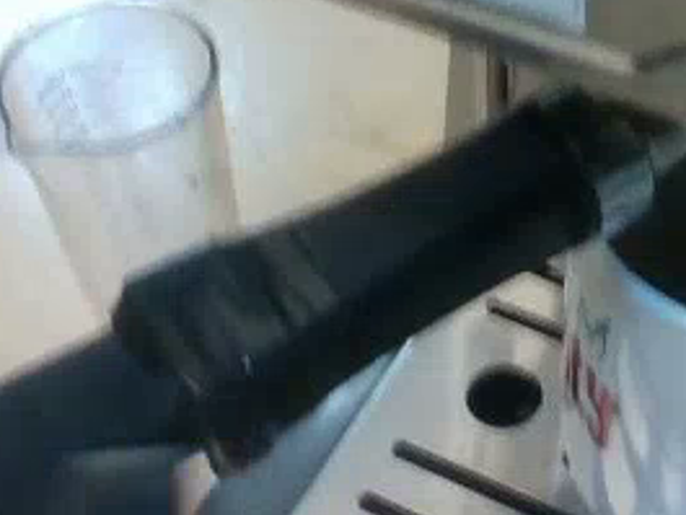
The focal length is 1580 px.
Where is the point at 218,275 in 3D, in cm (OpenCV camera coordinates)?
(-1.8, 0.3, 23.0)

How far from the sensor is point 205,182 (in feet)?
1.30

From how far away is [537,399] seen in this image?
1.249ft

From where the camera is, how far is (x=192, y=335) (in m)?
0.23

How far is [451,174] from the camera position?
241 mm

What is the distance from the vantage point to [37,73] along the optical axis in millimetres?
395

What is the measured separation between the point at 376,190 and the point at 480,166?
0.02 m

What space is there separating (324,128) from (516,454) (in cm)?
18.0

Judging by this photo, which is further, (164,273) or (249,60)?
(249,60)

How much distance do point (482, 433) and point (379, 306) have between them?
15.1 centimetres

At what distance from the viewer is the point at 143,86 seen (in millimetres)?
407

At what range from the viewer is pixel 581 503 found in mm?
362

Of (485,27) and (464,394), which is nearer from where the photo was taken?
(485,27)

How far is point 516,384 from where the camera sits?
0.38m

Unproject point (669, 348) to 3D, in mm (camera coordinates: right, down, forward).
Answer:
(59, 17, 285)

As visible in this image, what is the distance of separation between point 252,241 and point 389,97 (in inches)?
11.80

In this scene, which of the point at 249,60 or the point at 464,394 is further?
the point at 249,60
